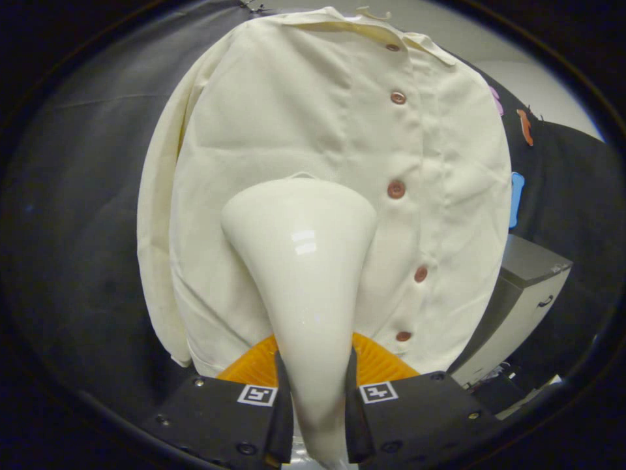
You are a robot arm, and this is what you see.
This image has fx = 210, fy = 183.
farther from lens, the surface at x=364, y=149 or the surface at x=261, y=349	the surface at x=364, y=149
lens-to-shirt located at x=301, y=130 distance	0.144 m
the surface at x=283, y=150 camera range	0.145 m
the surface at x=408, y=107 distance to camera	0.143 m
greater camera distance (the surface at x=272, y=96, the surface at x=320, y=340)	the surface at x=272, y=96
